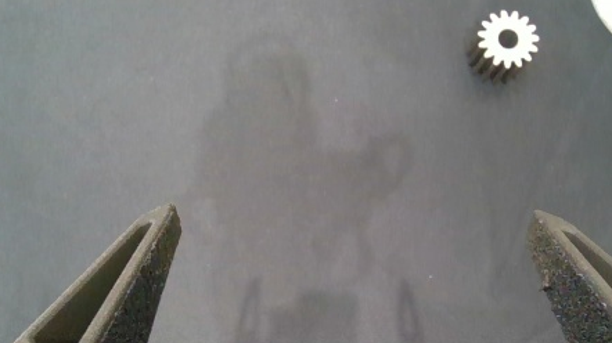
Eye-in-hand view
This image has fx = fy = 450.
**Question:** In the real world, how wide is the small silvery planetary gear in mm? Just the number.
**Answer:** 42

